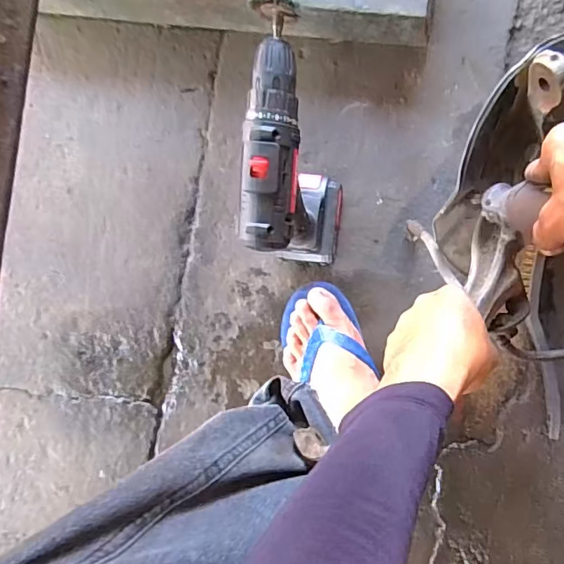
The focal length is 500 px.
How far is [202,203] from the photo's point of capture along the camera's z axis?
27.85 inches

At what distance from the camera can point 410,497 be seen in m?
0.255

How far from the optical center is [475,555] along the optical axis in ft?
1.873

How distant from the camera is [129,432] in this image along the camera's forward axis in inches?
28.54

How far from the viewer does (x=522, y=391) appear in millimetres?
567

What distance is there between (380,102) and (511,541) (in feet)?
1.906

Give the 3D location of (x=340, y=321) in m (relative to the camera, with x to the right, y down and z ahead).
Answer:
(0.078, 0.049, 0.594)

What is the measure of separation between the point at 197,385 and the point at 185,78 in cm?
41.2

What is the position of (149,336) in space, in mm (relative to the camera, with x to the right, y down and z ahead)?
(-161, 76, 722)

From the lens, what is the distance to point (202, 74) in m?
0.715

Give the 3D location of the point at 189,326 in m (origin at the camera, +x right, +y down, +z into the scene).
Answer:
(-0.108, 0.061, 0.703)

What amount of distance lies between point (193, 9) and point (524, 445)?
0.688 m

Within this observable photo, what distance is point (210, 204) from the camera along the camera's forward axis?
70.3 cm

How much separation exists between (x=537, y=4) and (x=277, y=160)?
427 millimetres

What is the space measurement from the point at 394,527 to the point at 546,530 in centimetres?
44.6

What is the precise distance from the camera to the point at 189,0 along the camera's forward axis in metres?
0.669

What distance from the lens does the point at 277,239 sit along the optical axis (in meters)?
0.467

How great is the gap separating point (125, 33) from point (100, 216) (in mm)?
253
